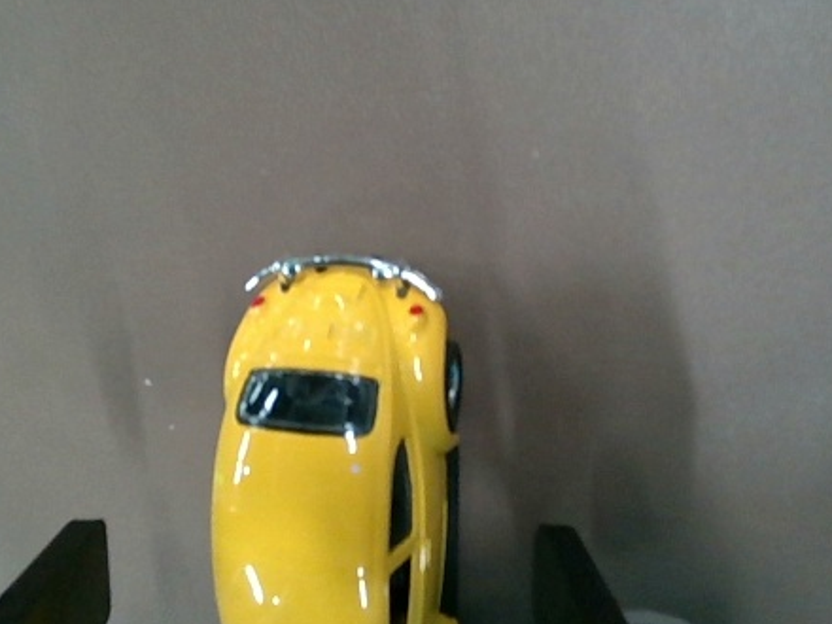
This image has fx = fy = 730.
Which way and how far, on each of its three axes, should the hand travel to reach the yellow beetle car?
Right: 0.1 in, up: 1.3 in, back: 1.2 in
